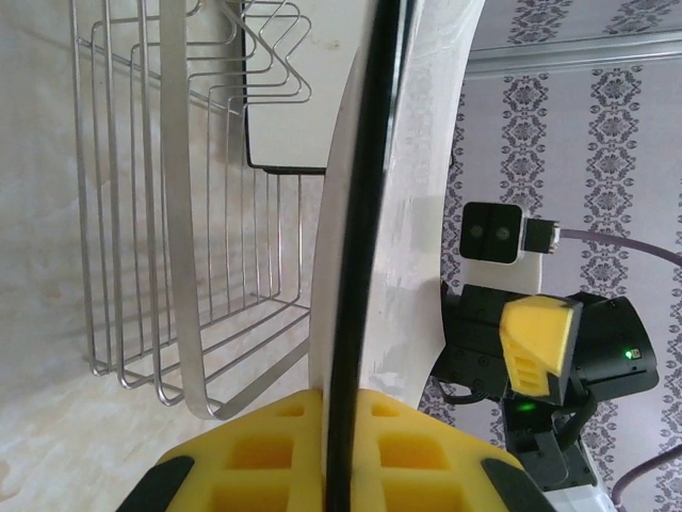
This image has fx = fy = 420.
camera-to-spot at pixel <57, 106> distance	24.8 centimetres
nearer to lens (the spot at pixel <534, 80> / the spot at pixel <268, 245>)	the spot at pixel <268, 245>
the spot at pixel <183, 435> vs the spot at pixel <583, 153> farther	the spot at pixel <583, 153>
